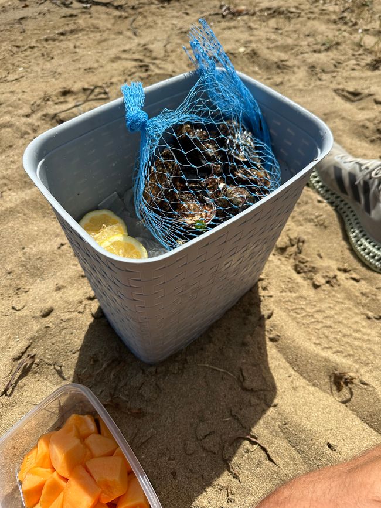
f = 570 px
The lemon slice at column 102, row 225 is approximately 5.5 cm in width.
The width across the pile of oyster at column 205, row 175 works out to 13.9 cm.
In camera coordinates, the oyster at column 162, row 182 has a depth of 62.5 cm.
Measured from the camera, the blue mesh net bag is 64.6 cm away.
